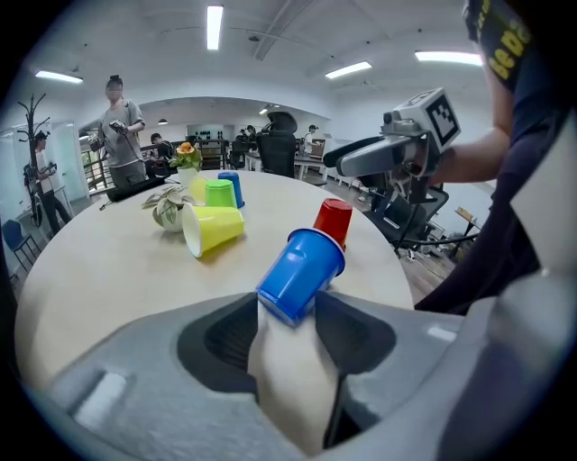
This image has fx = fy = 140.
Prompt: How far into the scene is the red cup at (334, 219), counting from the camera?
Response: 0.191 meters.

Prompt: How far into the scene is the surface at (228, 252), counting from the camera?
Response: 0.193 meters.

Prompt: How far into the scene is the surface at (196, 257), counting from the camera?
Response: 0.166 meters.

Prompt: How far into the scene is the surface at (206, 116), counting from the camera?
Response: 3.136 meters.

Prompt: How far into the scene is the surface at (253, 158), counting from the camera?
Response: 1.588 meters.

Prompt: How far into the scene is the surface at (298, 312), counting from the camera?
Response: 0.113 meters.

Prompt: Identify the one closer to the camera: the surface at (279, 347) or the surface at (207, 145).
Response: The surface at (279, 347).

